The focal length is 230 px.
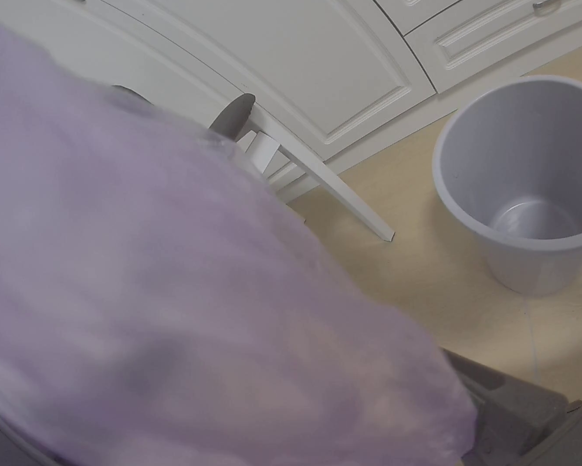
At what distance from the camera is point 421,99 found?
49.8 centimetres

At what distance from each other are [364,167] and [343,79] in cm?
29.7

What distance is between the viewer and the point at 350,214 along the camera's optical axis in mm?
660

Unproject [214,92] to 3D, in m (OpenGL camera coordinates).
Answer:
(-0.222, 0.408, -0.565)

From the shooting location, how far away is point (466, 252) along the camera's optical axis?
0.365m

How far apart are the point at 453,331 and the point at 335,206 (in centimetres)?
50.4

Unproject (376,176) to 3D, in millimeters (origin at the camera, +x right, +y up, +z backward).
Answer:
(261, 169, -649)

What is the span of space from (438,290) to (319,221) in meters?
0.448

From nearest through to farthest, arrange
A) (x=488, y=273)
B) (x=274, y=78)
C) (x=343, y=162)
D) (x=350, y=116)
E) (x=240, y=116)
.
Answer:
(x=240, y=116) < (x=488, y=273) < (x=274, y=78) < (x=350, y=116) < (x=343, y=162)

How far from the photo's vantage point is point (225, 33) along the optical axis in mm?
420

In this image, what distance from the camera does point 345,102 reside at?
21.85 inches

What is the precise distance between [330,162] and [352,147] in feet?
0.304

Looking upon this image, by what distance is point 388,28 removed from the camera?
368mm

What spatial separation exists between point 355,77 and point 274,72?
0.208 metres

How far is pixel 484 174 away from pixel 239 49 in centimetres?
59.0

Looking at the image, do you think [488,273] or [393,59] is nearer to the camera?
[488,273]

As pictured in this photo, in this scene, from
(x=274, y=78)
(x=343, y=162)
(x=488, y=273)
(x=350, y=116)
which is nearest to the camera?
(x=488, y=273)

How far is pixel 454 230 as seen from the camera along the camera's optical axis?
401 millimetres

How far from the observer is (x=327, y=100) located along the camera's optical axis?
1.825 ft

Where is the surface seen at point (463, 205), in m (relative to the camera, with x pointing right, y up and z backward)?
(0.232, 0.036, -0.259)

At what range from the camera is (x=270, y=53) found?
462mm

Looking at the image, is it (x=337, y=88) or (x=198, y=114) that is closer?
(x=337, y=88)
